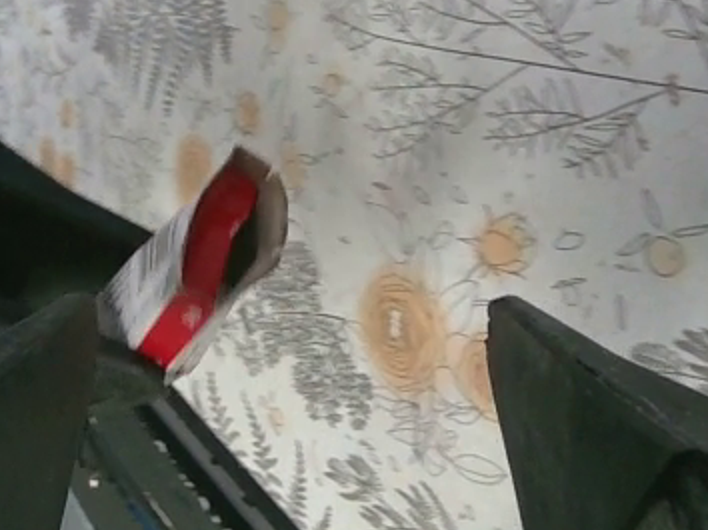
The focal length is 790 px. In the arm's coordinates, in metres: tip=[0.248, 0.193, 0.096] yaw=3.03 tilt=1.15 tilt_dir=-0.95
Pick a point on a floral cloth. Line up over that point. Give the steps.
Floral cloth: pixel (557, 5)
Where the gripper would land: (584, 262)
Offset right in the picture ~ -0.010 m
Offset up in the picture ~ 0.064 m
Picture right, in the arm's axes = (cos(yaw), sin(yaw)) = (cos(3.03), sin(3.03)) = (-0.994, 0.111)
Picture up, in the arm's axes = (-sin(yaw), cos(yaw)) = (-0.111, -0.994)
Move = offset right * picture right + offset up * picture up = -0.010 * (-0.994, 0.111) + 0.064 * (-0.111, -0.994) = (0.003, -0.065) m
Goal = tip + move = (0.248, 0.193) + (0.003, -0.065) = (0.251, 0.128) m
Distance to move = sqrt(0.003**2 + (-0.065)**2) = 0.065 m
Lined up before the move (within 0.02 m)? 0.065 >= 0.02, so no
